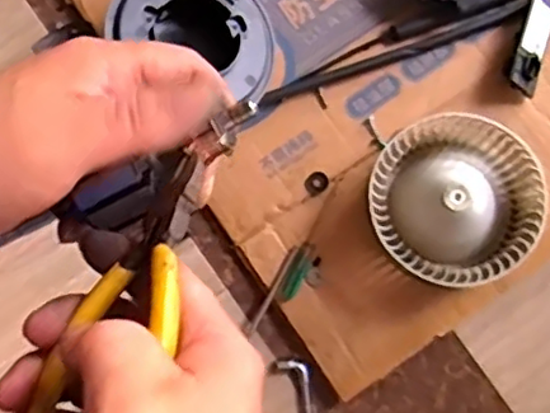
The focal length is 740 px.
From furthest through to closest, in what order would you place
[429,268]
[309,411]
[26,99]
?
[309,411] > [429,268] > [26,99]

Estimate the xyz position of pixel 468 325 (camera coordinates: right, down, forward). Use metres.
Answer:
(0.183, 0.113, 0.714)

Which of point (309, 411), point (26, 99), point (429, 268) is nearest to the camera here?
point (26, 99)

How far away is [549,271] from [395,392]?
18.5 centimetres

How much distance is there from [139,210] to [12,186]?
5.6 centimetres

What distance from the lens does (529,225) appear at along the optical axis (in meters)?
0.635

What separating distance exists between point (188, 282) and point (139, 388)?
5.8 centimetres

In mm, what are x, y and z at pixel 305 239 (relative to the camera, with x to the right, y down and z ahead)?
(29, 31, 703)

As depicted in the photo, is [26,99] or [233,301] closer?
[26,99]

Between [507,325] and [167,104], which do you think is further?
[507,325]

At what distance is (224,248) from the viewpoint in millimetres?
715

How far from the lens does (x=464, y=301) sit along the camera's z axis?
2.214ft

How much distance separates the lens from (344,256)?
69.9cm

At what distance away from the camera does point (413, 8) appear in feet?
2.299

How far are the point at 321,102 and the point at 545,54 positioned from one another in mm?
219

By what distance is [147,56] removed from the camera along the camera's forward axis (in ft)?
0.933

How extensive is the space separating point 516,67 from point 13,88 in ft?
1.748

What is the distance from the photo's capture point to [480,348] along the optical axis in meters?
0.716

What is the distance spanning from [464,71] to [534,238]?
181 mm

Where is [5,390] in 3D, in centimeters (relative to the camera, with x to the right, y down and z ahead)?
(-9.3, 6.4, 25.9)

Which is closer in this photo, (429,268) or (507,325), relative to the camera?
(429,268)

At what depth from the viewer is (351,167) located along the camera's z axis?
2.318 ft

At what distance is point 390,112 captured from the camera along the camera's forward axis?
0.707 metres
